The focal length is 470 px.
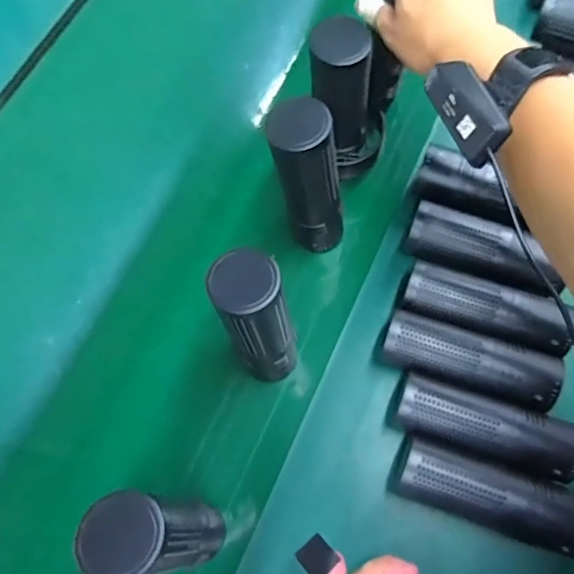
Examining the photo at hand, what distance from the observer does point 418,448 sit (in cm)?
38.5

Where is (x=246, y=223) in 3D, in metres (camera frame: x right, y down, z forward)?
(-0.043, -0.069, 0.553)

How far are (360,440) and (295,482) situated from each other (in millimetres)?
72

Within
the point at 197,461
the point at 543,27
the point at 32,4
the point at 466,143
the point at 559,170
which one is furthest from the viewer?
the point at 32,4

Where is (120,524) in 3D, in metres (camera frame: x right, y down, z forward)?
(-0.101, 0.146, 0.289)

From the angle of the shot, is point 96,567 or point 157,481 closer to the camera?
point 96,567

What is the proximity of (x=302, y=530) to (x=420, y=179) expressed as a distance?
0.37 meters

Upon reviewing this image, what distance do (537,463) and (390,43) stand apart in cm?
38.7

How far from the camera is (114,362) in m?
0.49

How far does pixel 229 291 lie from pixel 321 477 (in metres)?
0.20

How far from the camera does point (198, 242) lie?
1.750ft

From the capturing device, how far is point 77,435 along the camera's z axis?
0.50 meters

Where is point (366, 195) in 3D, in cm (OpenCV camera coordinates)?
(10.0, -11.1, 59.5)

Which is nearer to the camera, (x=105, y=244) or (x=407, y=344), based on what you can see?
(x=407, y=344)

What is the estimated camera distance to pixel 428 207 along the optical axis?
1.563 ft

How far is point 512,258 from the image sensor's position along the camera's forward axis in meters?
0.44

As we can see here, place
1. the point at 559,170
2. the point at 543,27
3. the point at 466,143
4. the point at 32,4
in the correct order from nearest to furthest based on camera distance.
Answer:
the point at 559,170, the point at 466,143, the point at 543,27, the point at 32,4

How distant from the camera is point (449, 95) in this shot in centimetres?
31.7

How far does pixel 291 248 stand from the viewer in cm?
53.9

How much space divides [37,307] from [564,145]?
508mm

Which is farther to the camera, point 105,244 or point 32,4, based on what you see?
point 32,4

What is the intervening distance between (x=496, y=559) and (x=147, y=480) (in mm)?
331

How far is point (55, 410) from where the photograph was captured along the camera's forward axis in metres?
0.51
